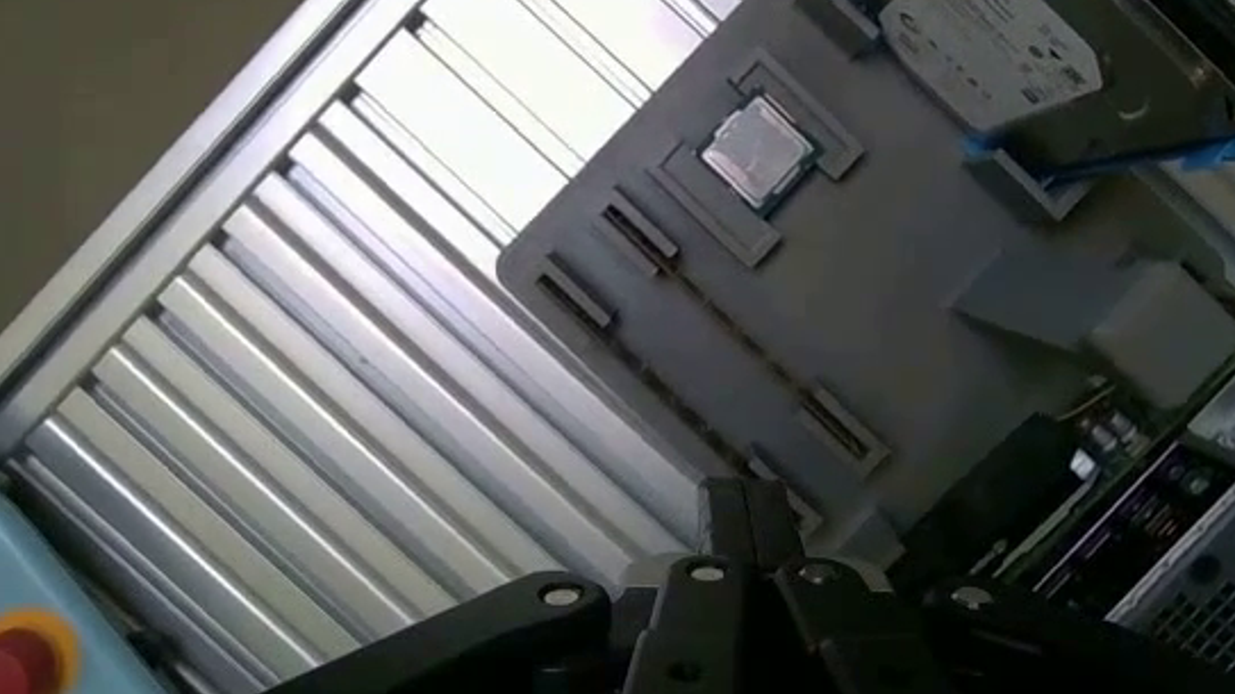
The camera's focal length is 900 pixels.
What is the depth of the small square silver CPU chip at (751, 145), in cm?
34.6
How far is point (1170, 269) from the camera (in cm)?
22.0
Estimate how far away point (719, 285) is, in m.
0.35
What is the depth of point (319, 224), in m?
0.36
